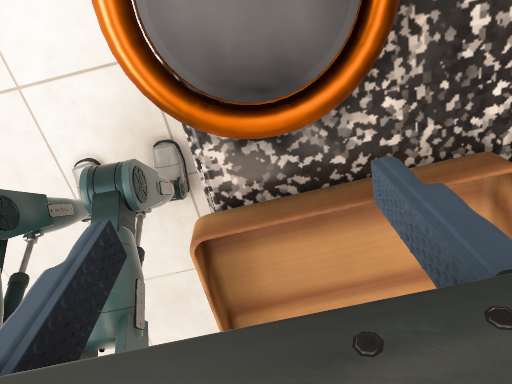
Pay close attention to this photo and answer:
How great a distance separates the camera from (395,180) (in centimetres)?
12.5

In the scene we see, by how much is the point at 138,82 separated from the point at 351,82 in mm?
93

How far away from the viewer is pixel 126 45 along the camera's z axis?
0.147m

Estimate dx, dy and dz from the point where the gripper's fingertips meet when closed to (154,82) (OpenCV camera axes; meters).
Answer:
(-0.038, -0.055, 0.001)

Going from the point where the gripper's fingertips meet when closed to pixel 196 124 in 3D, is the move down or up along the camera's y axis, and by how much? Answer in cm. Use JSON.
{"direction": "up", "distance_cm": 3.9}

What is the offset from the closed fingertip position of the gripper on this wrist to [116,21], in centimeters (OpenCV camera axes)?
(-5.0, -7.6, -1.0)

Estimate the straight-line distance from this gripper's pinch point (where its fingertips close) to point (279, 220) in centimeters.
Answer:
3.8

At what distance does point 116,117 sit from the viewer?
42.87 inches

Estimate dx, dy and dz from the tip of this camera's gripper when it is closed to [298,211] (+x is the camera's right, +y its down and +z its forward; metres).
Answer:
(0.028, 0.002, 0.035)

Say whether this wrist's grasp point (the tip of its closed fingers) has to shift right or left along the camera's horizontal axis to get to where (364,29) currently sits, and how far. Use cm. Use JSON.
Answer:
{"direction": "right", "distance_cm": 5.1}

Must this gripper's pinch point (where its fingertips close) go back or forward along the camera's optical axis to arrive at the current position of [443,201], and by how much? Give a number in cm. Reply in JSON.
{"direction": "back", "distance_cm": 4.6}

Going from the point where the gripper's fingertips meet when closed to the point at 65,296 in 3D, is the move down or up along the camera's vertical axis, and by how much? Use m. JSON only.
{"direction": "down", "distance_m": 0.025}

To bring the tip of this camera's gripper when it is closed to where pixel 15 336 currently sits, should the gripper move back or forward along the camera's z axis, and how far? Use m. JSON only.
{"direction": "back", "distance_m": 0.056}

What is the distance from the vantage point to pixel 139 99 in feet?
3.506

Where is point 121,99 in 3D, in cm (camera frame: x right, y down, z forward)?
(-40.2, -27.6, 106.6)

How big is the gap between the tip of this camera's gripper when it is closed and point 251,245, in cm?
7.3

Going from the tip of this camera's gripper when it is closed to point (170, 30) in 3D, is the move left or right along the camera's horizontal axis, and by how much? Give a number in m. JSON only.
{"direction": "left", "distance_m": 0.028}

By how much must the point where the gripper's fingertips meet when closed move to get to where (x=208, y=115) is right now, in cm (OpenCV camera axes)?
(-1.6, -4.2, 0.9)
